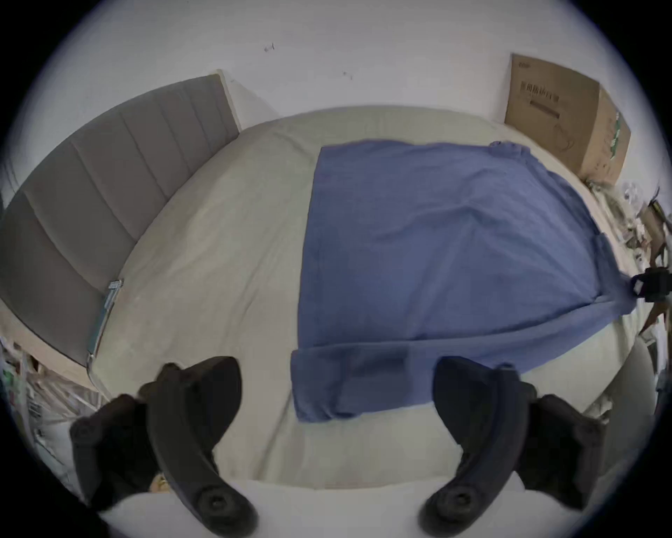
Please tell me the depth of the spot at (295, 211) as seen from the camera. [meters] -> About 0.258 m.
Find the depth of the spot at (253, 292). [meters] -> About 0.190 m.
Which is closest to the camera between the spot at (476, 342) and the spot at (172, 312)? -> The spot at (476, 342).
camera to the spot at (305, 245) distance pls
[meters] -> About 0.216 m.
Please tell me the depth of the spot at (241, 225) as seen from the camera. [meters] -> About 0.259 m.
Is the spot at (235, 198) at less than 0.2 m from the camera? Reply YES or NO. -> NO.
